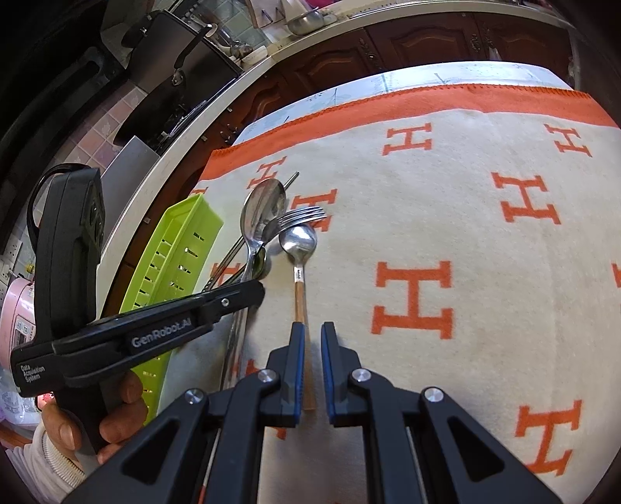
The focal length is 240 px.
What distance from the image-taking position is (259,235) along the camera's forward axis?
18.8 cm

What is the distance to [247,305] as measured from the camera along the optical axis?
158mm

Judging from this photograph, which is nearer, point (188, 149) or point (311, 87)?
point (188, 149)

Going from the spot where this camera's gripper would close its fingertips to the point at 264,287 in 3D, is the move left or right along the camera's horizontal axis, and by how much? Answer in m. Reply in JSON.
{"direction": "left", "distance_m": 0.037}

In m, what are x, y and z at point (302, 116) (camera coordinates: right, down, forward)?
(-0.014, -0.241, 0.325)

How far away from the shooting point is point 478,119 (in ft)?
0.49

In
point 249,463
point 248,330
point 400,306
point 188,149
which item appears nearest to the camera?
point 249,463

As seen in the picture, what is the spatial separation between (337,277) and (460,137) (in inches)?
6.41

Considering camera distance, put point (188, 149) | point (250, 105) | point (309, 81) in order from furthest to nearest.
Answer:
1. point (309, 81)
2. point (250, 105)
3. point (188, 149)

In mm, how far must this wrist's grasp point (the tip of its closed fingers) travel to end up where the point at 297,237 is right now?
75

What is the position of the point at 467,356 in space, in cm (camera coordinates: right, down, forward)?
(7.6, 4.4, 9.2)

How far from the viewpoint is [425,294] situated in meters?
0.12

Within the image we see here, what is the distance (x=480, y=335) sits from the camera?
0.09 m

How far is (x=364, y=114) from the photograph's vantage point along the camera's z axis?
23.4 centimetres

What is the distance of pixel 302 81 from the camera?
0.68 m

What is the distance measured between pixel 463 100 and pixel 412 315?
24.1cm

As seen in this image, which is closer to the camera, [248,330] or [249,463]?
[249,463]

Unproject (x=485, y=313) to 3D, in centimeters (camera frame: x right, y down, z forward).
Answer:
(8.9, 2.4, 9.6)

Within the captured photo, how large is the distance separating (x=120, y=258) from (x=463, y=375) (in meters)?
0.47

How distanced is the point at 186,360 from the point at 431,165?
274 millimetres

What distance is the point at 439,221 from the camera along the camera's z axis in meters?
0.13

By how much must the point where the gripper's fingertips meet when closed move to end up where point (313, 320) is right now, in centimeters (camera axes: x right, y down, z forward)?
(0.0, -0.3, 1.8)

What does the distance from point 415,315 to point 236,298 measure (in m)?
0.11

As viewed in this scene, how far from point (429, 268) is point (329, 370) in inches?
3.23

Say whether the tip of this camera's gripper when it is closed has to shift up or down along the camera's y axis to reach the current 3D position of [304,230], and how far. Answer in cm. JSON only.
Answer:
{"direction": "up", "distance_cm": 6.4}

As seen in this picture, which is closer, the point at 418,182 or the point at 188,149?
the point at 418,182

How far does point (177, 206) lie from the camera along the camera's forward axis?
28.1cm
